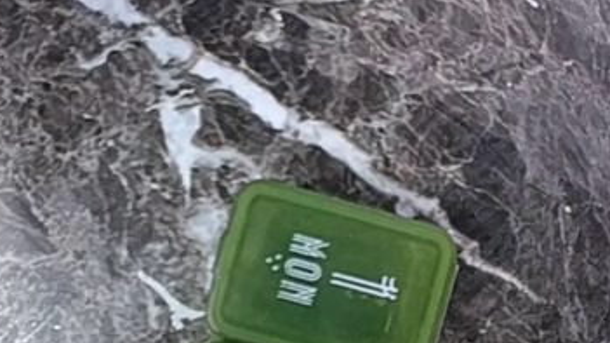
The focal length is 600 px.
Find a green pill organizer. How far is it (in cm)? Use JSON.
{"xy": [332, 282], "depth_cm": 10.0}
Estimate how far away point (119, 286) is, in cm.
12.5
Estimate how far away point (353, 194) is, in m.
0.126
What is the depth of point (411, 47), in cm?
12.7
